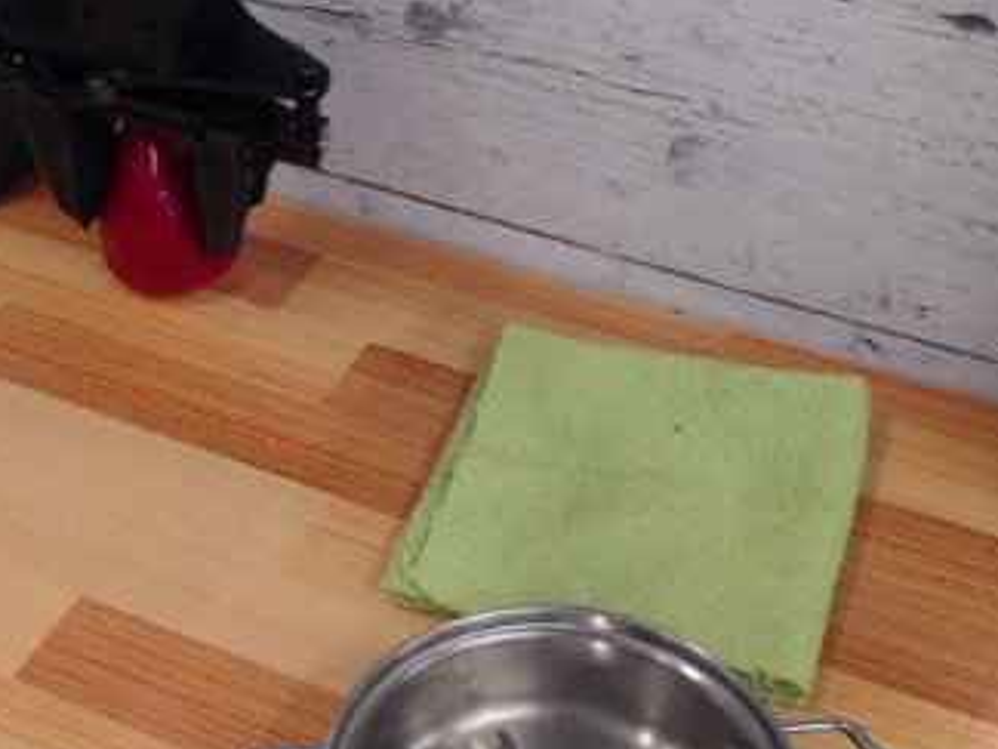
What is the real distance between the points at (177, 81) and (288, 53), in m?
0.03
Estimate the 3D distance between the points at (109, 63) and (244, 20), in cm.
3.8
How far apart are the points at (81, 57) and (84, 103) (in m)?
0.03
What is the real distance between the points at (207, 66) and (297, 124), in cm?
2.8
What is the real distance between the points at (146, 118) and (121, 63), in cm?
2.6
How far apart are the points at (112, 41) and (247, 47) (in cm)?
3.5
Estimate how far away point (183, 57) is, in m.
0.49
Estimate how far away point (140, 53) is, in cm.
48.0
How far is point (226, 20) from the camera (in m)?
0.49
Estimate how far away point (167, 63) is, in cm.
48.0
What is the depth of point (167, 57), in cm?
47.8
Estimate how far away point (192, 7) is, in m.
0.48
